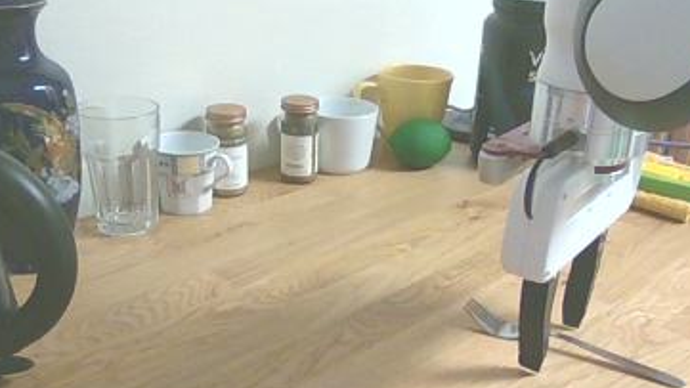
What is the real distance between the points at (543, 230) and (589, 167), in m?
0.067
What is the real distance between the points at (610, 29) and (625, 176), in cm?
24.7
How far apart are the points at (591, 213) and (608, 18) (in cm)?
20.1
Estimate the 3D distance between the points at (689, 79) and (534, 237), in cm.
15.9
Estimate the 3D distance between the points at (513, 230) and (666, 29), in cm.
17.9
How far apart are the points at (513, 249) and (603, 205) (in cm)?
11.2
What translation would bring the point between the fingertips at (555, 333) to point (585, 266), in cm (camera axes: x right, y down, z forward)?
2.9, -5.7, 0.8
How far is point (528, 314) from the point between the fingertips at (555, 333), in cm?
6.8
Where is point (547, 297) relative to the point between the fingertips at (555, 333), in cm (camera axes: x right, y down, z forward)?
-2.6, -3.8, -7.3
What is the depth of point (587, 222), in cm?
56.5
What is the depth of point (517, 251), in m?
0.519
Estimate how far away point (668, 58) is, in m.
0.382
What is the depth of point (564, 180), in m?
0.500
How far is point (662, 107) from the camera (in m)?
0.399
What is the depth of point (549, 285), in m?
0.557
